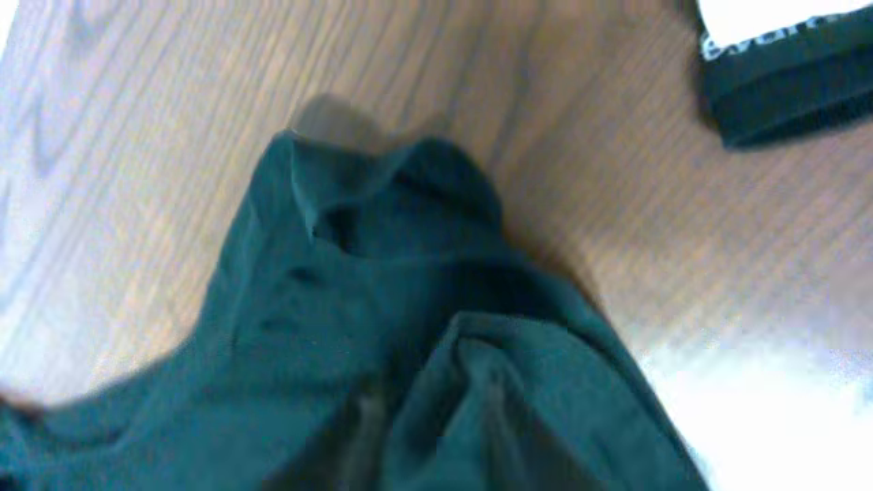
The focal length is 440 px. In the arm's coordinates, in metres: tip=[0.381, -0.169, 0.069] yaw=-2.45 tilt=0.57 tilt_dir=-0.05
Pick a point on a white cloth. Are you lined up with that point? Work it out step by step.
White cloth: pixel (738, 19)
Where the gripper would land: (518, 330)
Offset right in the image ≈ 0.062 m
Offset up in the image ≈ 0.097 m
Image right, in the arm's axes = (cos(yaw), sin(yaw)) = (cos(-2.45), sin(-2.45)) = (-0.770, -0.638)
Image up, in the arm's axes = (-sin(yaw), cos(yaw)) = (0.638, -0.770)
Move = offset right × image right + offset up × image up = 0.062 × (-0.770, -0.638) + 0.097 × (0.638, -0.770) = (0.014, -0.114) m
Target = tip + move = (0.381, -0.169) + (0.014, -0.114) = (0.395, -0.283) m
Distance to move = √(0.014² + (-0.114)²) = 0.115 m
Lined up (within 0.02 m)? 0.115 ≥ 0.02, so no
